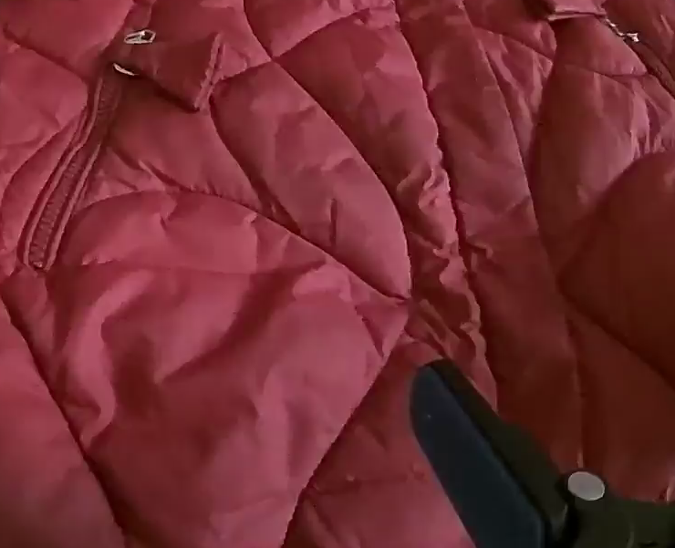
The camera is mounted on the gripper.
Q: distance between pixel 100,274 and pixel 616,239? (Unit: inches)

9.0 inches or so.

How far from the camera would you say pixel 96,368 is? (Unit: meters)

Roughly 0.174 meters from the viewpoint.

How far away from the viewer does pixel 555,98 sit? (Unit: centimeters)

Depth: 27.8 centimeters.

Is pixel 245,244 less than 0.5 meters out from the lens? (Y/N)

Y

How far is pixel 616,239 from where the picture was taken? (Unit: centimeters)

It's roughly 24.6 centimeters from the lens.

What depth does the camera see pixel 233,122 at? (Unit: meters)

Approximately 0.242 meters.

